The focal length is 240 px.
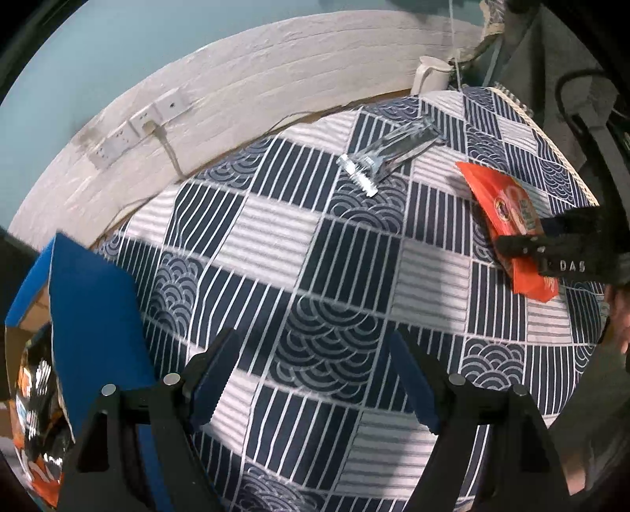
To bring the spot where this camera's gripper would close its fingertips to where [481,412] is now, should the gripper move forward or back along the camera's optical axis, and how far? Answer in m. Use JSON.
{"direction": "back", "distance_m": 0.076}

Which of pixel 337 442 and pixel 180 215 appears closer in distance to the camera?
pixel 337 442

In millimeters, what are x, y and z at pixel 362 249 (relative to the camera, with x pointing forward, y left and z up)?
(202, -42, 14)

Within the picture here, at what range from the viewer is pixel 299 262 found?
19.6 centimetres

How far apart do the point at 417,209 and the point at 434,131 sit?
108mm

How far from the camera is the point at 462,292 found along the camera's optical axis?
0.18m

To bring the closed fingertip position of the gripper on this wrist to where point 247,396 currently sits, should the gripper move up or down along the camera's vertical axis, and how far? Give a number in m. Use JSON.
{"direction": "down", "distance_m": 0.059}

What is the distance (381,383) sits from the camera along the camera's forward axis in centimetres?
15.9

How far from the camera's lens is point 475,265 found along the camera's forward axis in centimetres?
19.4

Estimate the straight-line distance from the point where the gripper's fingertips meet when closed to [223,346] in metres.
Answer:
0.05

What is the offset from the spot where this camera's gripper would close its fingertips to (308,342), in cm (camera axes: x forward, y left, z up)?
(4.0, 0.3, -2.1)

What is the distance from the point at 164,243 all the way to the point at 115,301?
7.7 centimetres

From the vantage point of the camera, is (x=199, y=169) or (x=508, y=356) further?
(x=199, y=169)

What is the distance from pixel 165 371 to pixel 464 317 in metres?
0.27

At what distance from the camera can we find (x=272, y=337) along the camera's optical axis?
0.17m

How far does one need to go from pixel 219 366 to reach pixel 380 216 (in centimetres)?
18.3

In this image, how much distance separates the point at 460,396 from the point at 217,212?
22.1cm

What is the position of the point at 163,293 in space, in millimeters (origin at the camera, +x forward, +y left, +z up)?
(196, 141, -26)

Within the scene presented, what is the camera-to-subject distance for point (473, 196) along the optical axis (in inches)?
8.74

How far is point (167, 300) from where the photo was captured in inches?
7.58

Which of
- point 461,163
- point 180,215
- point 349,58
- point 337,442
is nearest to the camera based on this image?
point 337,442

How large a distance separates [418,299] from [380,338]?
46 millimetres

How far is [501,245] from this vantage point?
0.17 meters

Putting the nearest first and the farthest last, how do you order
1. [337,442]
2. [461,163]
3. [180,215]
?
[337,442]
[461,163]
[180,215]

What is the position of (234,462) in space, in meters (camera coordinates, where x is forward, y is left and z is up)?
(0.140, 0.065, -0.161)

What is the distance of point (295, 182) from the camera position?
0.721ft

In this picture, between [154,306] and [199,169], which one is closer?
[154,306]
